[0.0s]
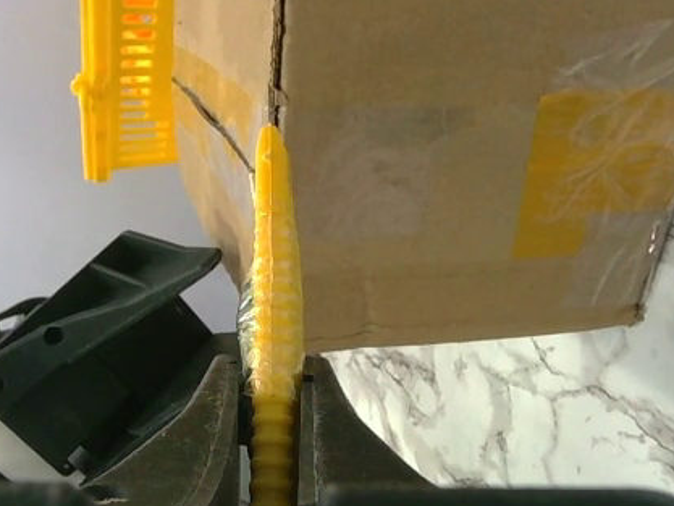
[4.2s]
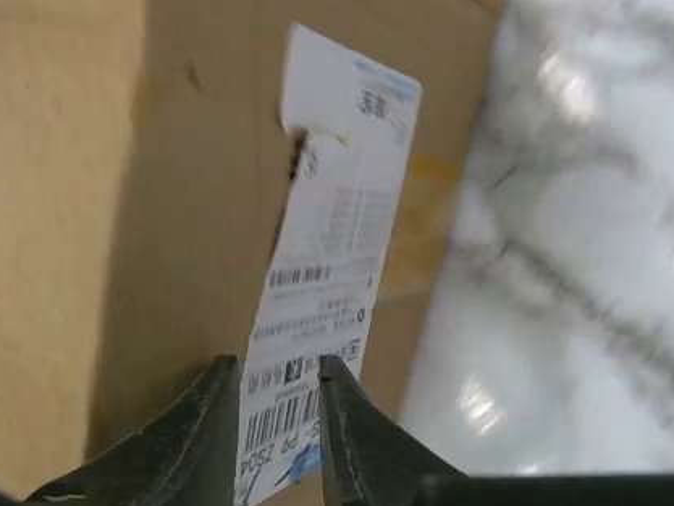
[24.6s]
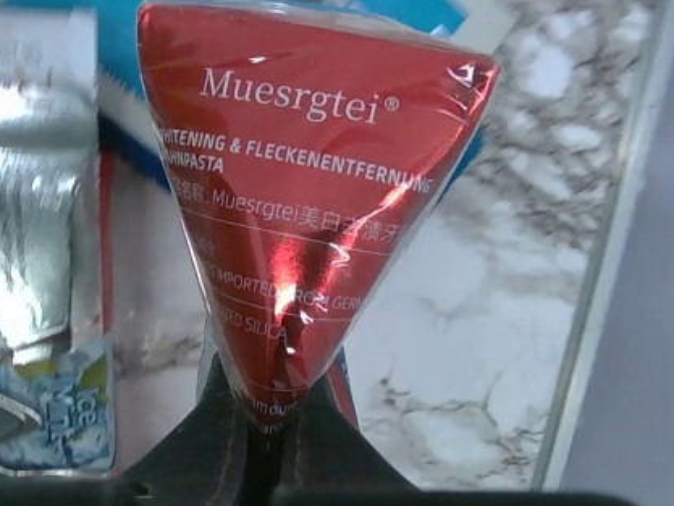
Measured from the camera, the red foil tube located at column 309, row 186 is 9.1 cm away.
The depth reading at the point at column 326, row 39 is 9.0 cm.
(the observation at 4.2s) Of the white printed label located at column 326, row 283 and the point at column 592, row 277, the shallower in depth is the white printed label located at column 326, row 283.
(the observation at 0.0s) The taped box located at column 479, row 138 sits 22.4 cm from the camera.
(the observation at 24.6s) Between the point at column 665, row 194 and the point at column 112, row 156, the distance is 25.7 cm.
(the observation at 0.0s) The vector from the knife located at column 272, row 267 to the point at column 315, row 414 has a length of 4.4 cm.
